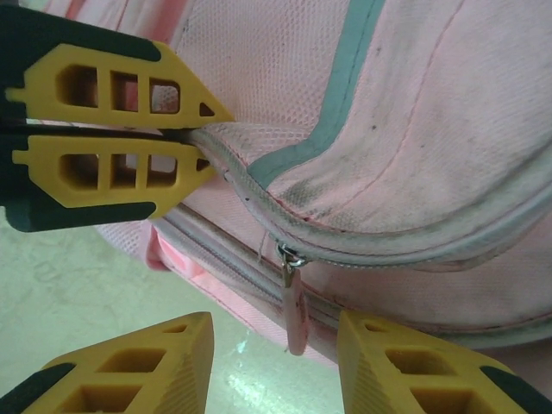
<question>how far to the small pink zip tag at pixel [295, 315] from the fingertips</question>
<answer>That's about 0.013 m.</answer>
